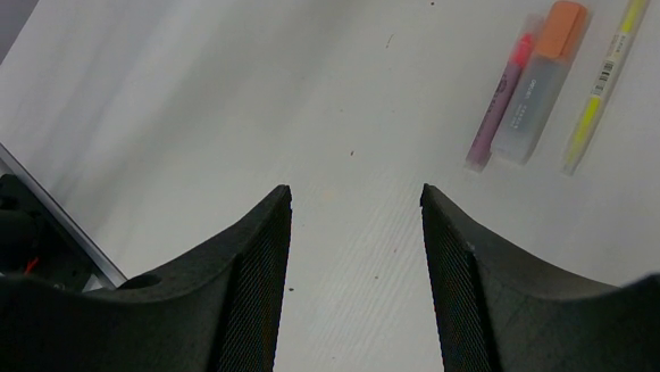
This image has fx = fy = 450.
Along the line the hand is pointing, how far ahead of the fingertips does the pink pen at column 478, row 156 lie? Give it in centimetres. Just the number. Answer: 11
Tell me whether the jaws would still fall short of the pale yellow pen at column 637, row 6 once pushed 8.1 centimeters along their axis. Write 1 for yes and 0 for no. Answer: 1
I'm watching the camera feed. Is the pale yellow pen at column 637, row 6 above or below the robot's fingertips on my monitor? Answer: above
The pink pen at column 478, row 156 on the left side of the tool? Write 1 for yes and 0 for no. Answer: 0
